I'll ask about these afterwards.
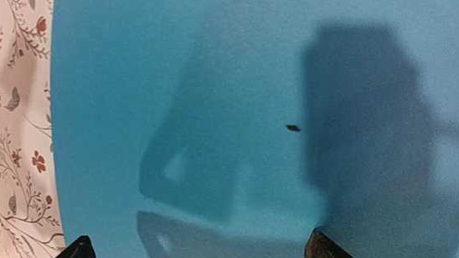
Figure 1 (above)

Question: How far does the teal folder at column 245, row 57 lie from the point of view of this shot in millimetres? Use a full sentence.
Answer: From the lens, the teal folder at column 245, row 57 is about 91 mm away.

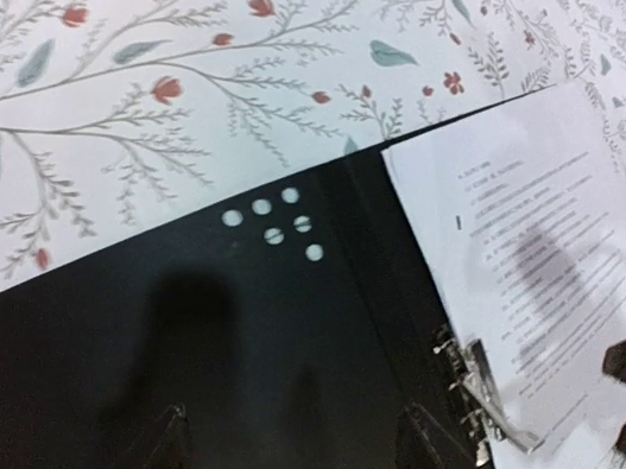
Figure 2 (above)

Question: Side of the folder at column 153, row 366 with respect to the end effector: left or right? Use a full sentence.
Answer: Relative to the gripper, the folder at column 153, row 366 is on the left.

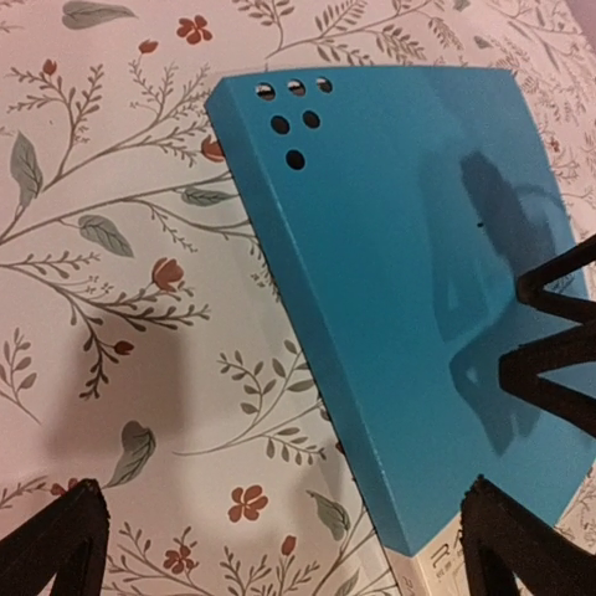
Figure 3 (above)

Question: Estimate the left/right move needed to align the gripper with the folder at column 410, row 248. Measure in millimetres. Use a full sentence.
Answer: The TCP must translate sideways to align with the folder at column 410, row 248, by 53 mm right.

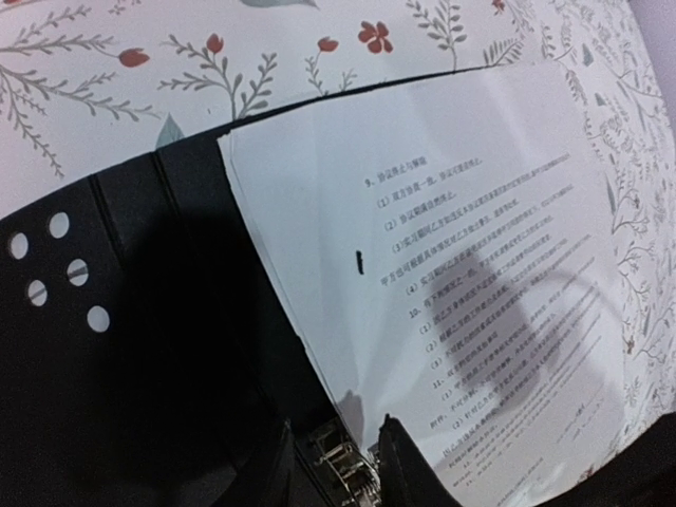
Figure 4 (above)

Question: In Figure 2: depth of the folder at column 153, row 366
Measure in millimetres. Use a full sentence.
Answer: From the lens, the folder at column 153, row 366 is about 168 mm away.

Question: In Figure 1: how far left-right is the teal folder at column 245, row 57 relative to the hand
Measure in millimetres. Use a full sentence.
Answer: The sideways correction needed to align the end effector with the teal folder at column 245, row 57 is 15 mm right.

